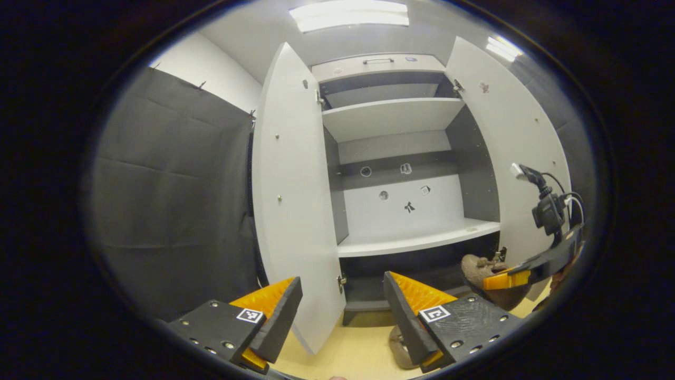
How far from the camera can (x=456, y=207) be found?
0.587 metres

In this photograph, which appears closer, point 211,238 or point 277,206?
point 277,206

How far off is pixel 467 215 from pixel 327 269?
23.53 inches

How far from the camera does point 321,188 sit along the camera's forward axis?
0.367 meters

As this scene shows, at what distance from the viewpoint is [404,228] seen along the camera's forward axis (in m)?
0.642

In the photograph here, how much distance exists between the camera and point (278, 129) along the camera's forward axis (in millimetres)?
225

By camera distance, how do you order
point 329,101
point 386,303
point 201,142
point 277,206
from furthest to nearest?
point 201,142, point 329,101, point 386,303, point 277,206

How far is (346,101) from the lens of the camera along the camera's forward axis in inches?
24.88

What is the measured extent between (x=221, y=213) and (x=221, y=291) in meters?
0.545

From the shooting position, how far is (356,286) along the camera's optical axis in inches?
18.83

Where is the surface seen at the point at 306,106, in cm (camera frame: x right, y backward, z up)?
(-7.5, -34.5, 23.1)

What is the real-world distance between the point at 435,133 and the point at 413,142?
0.125 metres

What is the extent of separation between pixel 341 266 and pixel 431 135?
0.700 metres

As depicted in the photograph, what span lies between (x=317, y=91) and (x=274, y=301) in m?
0.578

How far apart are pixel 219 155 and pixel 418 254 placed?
128.2cm

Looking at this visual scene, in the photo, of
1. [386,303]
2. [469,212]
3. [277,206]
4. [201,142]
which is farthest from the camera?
[201,142]

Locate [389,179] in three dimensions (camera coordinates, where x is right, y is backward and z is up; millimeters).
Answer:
(213, -673, 60)

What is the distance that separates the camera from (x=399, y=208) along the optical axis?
65.5 cm

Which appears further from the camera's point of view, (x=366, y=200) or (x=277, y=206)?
(x=366, y=200)

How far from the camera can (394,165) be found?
67.2 centimetres

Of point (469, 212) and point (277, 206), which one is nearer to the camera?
point (277, 206)

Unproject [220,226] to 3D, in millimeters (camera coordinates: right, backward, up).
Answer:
(-695, -802, -225)

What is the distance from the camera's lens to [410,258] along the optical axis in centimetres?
57.8
